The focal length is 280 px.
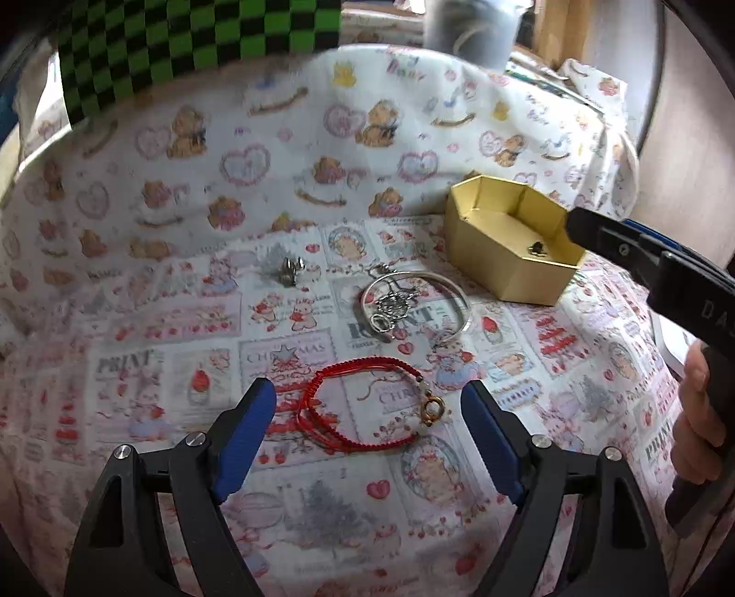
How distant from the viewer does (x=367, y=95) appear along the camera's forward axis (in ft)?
0.490

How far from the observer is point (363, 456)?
0.118 m

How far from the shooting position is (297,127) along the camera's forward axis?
6.18 inches

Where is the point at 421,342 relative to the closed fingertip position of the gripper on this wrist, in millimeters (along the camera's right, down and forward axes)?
(32, -14, 29)

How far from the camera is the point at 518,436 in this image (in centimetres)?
7.1

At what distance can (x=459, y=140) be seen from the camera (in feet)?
0.632

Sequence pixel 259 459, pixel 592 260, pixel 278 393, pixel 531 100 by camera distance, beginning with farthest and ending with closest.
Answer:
pixel 592 260, pixel 531 100, pixel 278 393, pixel 259 459

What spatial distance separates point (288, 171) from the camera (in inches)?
7.16

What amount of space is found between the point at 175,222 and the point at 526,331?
0.269 m

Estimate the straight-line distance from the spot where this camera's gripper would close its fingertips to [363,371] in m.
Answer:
0.016

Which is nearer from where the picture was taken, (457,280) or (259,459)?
(259,459)

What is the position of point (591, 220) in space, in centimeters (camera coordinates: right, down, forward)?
(10.5, -4.0, 9.6)

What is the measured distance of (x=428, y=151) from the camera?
0.195 meters

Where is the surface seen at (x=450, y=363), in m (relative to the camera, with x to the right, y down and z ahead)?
(0.047, 0.031, 0.151)

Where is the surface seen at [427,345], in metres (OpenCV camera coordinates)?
(0.036, 0.022, 0.159)

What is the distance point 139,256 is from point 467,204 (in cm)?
29.9

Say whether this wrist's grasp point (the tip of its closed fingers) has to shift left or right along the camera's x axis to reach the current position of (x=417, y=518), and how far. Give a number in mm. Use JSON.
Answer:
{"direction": "right", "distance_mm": 23}

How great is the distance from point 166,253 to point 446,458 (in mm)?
249

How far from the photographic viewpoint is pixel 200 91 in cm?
11.2

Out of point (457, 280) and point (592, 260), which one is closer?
point (457, 280)

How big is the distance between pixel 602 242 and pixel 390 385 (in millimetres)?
128

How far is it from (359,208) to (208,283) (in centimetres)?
13.2

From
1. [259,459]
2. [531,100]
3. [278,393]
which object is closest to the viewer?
[259,459]

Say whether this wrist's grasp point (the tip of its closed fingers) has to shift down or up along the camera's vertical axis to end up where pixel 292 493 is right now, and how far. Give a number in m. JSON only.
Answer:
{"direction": "down", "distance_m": 0.049}

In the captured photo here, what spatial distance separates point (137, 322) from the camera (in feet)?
0.487

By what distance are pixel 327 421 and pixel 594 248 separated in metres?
0.153

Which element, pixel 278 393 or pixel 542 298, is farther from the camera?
pixel 542 298
